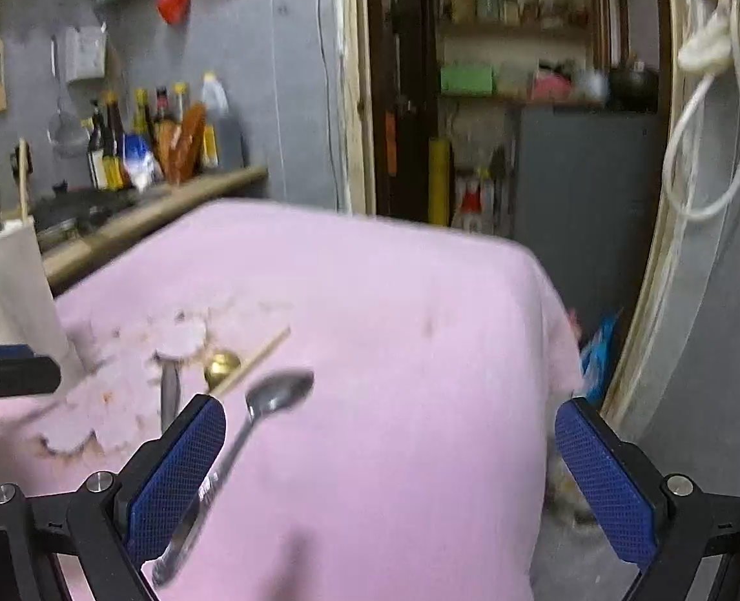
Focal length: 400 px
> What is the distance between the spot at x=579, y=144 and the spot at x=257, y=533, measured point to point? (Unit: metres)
~1.15 metres
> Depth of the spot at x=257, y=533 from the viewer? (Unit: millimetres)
~152 millimetres
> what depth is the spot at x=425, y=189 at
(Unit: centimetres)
~169 centimetres
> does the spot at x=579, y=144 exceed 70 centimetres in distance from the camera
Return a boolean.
true
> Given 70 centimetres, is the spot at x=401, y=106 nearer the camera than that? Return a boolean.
false
